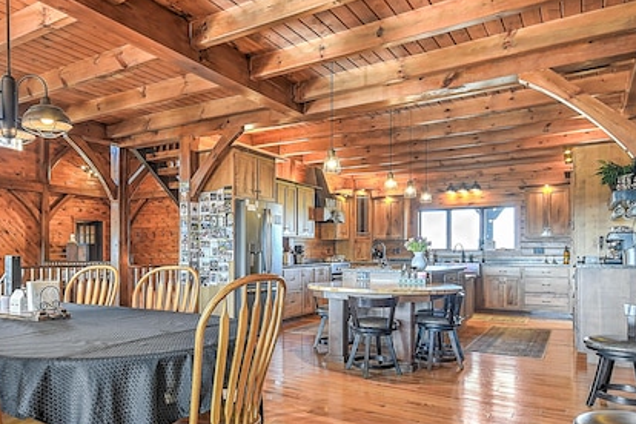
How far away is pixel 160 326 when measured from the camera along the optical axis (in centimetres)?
215

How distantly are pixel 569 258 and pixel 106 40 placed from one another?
7.94 m

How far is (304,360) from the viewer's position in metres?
4.74

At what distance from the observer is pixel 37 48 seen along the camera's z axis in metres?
4.05

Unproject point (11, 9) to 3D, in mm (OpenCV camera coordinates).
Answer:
(-2161, -1420, 3342)

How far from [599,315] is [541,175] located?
4.73 m

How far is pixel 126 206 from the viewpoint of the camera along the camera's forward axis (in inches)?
275

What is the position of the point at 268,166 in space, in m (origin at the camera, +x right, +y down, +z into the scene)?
(-0.77, -0.66, 7.33)

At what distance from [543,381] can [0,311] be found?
4073 millimetres

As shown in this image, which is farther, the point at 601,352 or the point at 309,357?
the point at 309,357

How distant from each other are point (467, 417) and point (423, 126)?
4554mm

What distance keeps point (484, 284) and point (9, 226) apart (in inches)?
355

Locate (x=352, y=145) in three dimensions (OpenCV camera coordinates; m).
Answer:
(0.50, -1.01, 7.84)

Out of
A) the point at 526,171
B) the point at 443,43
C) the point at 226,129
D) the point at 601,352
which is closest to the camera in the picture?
the point at 601,352

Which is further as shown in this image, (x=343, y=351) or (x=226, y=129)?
(x=226, y=129)

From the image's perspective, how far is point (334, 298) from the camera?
4.76 metres

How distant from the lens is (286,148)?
8.12 meters

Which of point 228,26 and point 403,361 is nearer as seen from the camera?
point 228,26

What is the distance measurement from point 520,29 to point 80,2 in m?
3.08

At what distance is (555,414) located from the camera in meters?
3.37

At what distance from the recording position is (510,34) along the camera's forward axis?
400cm

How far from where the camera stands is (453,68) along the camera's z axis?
4.30m

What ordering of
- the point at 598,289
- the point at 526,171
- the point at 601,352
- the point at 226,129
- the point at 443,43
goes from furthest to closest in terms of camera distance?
the point at 526,171 > the point at 226,129 > the point at 598,289 > the point at 443,43 > the point at 601,352
